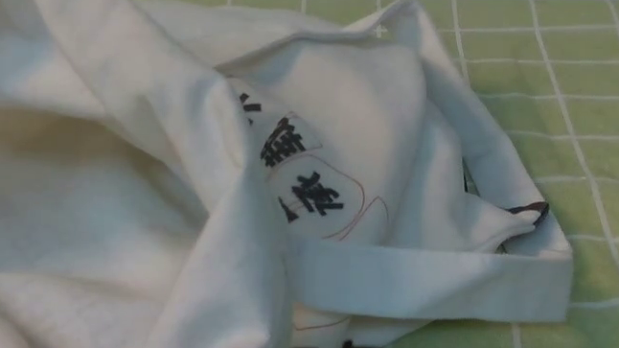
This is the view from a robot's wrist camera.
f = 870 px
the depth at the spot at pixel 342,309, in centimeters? 32.9 centimeters
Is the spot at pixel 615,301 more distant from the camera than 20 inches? No
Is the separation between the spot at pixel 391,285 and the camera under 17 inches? Yes
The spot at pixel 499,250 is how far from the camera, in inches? 16.1 inches
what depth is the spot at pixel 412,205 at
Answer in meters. 0.392 meters
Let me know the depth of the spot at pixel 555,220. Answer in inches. 16.5 inches
